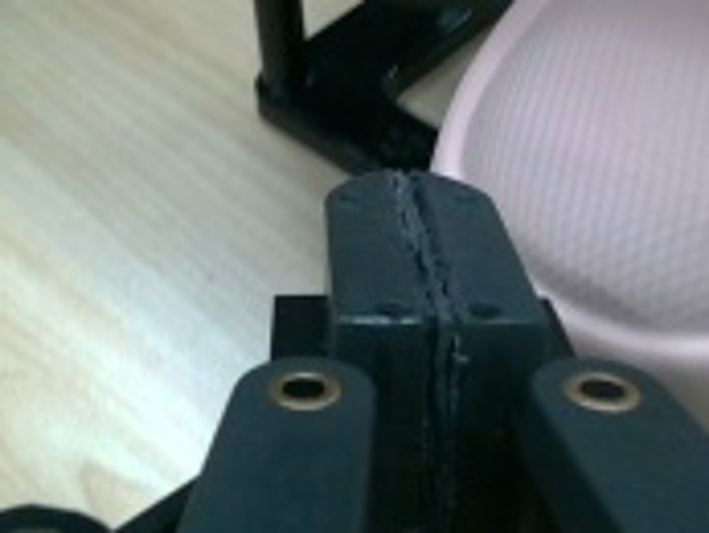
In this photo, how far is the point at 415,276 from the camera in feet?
0.288

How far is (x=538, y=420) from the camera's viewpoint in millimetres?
72

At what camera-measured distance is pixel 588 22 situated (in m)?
0.149

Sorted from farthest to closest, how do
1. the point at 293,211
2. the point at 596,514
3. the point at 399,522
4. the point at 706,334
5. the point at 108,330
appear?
the point at 293,211, the point at 108,330, the point at 706,334, the point at 399,522, the point at 596,514

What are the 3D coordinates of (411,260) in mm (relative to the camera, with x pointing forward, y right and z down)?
(91, 6, -1)

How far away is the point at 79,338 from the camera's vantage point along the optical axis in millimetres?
266

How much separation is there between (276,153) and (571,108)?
0.586 feet

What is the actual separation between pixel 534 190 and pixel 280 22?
0.569 ft

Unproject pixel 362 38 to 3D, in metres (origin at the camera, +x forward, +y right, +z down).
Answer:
(0.326, 0.003, -0.085)

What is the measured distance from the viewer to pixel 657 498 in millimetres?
61

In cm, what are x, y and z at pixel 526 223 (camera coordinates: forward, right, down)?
(13.4, 2.6, -0.7)

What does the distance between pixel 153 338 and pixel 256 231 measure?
0.159 ft

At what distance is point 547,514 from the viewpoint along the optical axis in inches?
2.91

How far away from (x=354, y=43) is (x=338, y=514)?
0.930ft

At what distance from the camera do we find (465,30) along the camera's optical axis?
336mm

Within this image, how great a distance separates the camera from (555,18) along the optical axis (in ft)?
0.500

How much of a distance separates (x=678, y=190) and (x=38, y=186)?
236 mm

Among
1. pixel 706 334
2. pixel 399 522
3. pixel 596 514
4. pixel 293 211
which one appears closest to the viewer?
pixel 596 514

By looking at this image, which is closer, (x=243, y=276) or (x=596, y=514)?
(x=596, y=514)

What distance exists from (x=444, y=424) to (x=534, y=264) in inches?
1.96

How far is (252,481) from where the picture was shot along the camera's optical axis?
2.43 inches

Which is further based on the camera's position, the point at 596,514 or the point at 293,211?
the point at 293,211

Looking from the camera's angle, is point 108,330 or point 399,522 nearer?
point 399,522
